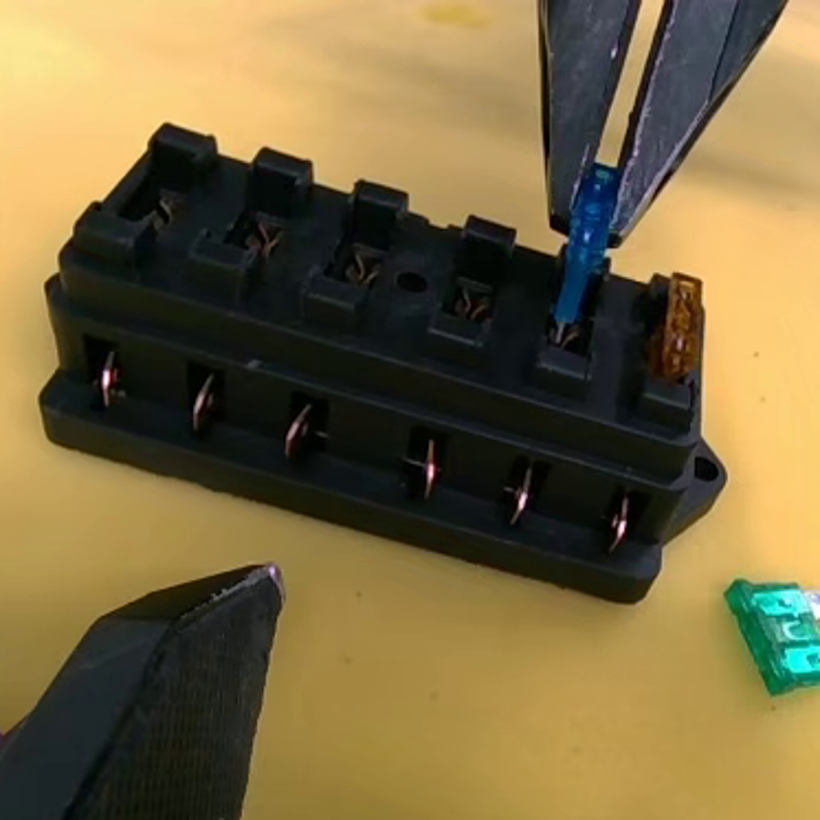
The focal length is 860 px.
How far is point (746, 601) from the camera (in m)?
0.130
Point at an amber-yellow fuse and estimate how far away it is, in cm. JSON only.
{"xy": [680, 326], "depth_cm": 12.3}
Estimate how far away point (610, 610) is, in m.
0.129
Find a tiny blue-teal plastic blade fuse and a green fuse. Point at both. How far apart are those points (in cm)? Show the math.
Tiny blue-teal plastic blade fuse: pixel (588, 209), depth ≈ 10.9 cm
Green fuse: pixel (796, 636), depth ≈ 12.6 cm
Difference in the image plane ≈ 6.5 cm
Depth difference = 12.6 - 10.9 = 1.7 cm
Total distance = √(difference in the image plane² + depth difference²) = √(6.5² + 1.7²) = 6.7 cm
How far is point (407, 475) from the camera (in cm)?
12.7
